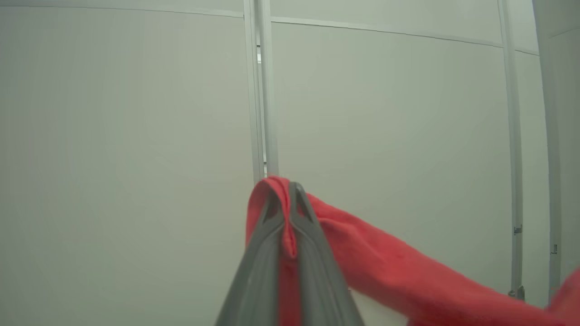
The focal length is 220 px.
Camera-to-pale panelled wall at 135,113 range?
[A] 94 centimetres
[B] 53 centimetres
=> B
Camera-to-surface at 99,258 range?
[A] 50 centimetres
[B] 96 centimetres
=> A
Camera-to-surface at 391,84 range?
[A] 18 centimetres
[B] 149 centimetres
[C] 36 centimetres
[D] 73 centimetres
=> D
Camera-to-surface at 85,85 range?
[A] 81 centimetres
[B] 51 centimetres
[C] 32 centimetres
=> B
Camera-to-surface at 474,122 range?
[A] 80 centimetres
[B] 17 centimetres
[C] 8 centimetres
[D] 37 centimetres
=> A
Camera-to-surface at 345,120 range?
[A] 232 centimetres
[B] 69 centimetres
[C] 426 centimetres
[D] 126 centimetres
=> B
